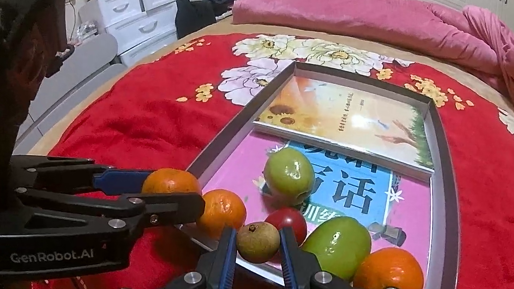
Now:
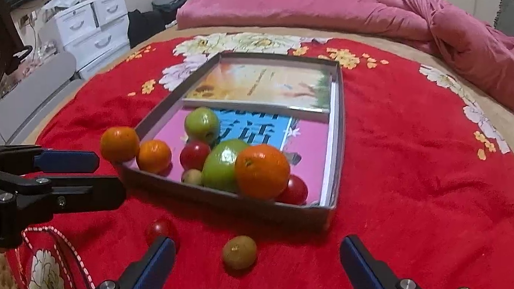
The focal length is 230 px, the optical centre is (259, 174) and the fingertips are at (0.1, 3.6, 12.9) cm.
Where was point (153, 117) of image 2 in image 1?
[216, 144]
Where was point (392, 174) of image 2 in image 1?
[484, 263]
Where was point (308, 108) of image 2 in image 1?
[412, 163]
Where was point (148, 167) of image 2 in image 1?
[215, 233]
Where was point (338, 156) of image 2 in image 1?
[451, 247]
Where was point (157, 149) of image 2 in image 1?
[230, 210]
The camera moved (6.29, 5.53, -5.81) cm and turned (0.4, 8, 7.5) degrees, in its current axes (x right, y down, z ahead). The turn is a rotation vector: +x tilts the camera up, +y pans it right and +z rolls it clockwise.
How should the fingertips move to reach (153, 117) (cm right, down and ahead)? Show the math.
In image 1: (216, 144)
Lens distortion: too large to triangulate
Depth: about 26.6 cm
Right of the camera: about -13.7 cm
Down from the camera: about -7.3 cm
From the fingertips = (right, down, depth) - fingertips = (-13.7, -7.3, 26.6) - (0.1, 3.6, 12.9) = (-13.8, -10.9, 13.7) cm
Would the fingertips close on that exact spot? no
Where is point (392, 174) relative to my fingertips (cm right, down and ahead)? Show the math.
In image 1: (484, 263)
Lens distortion: too large to triangulate
Depth: about 20.7 cm
Right of the camera: about 13.6 cm
Down from the camera: about 0.0 cm
From the fingertips = (right, down, depth) - fingertips = (13.6, 0.0, 20.7) - (0.1, 3.6, 12.9) = (13.5, -3.6, 7.8) cm
Would the fingertips close on that exact spot? no
